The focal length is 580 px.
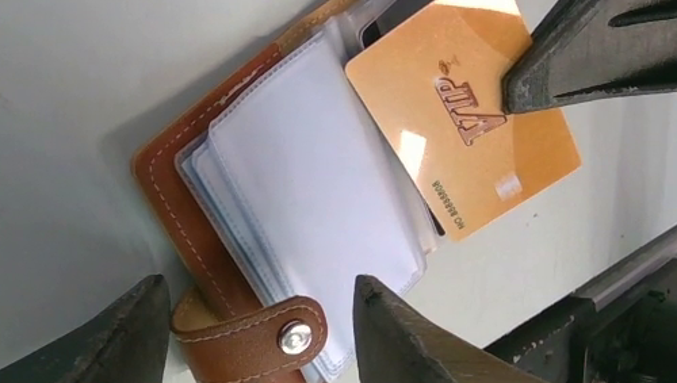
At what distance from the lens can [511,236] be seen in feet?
0.952

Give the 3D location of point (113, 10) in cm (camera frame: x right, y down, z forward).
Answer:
(-5.3, -4.2, 13.2)

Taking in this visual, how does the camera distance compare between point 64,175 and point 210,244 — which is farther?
point 210,244

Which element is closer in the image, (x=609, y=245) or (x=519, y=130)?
(x=519, y=130)

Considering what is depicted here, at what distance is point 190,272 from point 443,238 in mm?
126

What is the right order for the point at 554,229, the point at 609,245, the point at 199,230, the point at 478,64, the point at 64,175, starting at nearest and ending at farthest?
the point at 64,175 → the point at 199,230 → the point at 478,64 → the point at 554,229 → the point at 609,245

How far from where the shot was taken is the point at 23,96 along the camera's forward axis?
0.119m

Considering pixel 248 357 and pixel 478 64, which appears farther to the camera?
pixel 478 64

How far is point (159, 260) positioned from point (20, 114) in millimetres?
50

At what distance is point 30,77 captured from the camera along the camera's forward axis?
4.70 inches

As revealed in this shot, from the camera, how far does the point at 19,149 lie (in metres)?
0.119

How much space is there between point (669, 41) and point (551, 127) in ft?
0.134

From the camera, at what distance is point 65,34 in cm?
12.4

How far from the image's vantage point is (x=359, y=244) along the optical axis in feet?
0.626

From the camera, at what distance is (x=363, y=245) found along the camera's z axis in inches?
7.57

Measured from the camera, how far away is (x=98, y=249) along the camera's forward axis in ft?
0.439

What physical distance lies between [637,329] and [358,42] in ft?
1.055

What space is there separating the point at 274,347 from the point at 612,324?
0.298 metres

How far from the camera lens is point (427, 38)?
18.5 centimetres

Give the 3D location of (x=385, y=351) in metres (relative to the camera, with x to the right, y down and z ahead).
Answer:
(0.008, 0.029, 0.108)

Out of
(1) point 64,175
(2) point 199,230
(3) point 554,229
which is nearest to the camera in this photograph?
(1) point 64,175

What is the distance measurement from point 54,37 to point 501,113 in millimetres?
140

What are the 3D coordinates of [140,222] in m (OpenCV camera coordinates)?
(-0.050, 0.008, 0.142)
